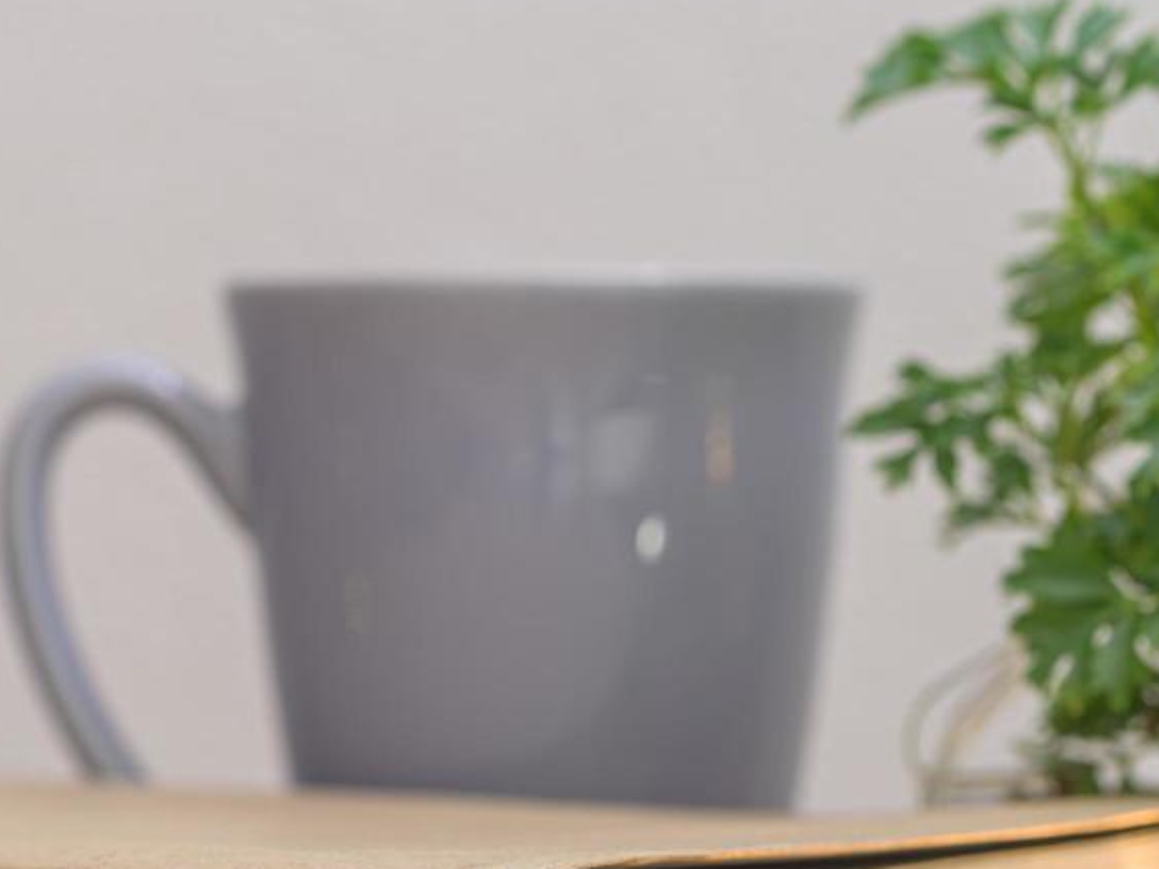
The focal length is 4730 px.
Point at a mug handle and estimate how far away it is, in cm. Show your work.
Location: (35, 524)
Edge pixels: (82, 771), (131, 358)
Apparent span = √((131 − 82)² + (771 − 358)²) = 416 px
True span ≈ 6.0 cm
Depth = focal length × true span ÷ apparent span = 4730 × 6.0 ÷ 416 = 68.2 cm
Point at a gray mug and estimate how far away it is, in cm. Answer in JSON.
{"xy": [499, 528], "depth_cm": 63.3}
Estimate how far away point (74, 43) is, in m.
0.83
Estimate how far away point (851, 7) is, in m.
0.81
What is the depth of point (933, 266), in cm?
80.6
